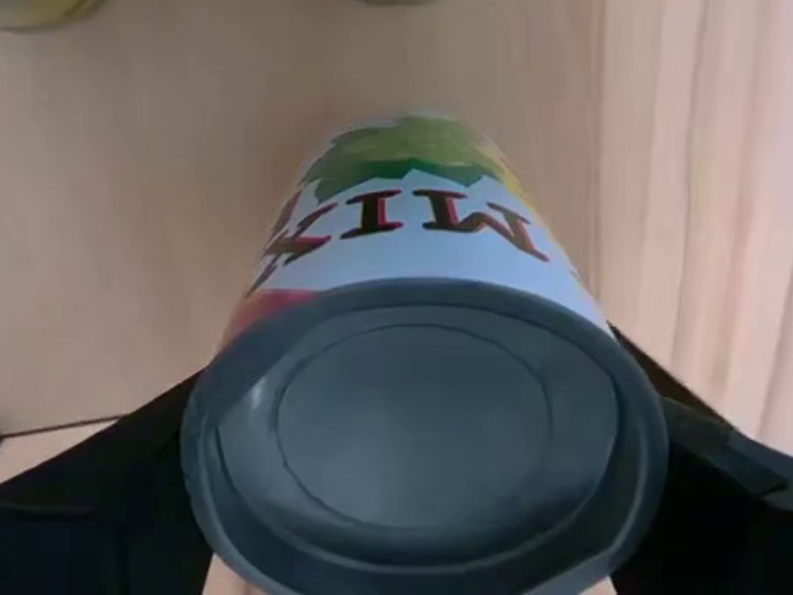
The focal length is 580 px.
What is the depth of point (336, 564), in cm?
8.4
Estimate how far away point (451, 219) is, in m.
0.079
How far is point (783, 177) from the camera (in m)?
0.233
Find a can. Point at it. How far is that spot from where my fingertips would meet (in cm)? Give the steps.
Where the fingertips would meet: pixel (401, 379), depth ≈ 10.9 cm
Can: pixel (424, 426), depth ≈ 7.9 cm
Ahead = object depth - fingertip depth = 7.9 - 10.9 = -3.0 cm
Right of the fingertips ≈ 0.0 cm
Down from the fingertips ≈ 0.1 cm
Straight-line distance = sqrt(ahead^2 + right^2 + down^2) = sqrt((-3.0)^2 + 0.0^2 + 0.1^2) = 3.0 cm
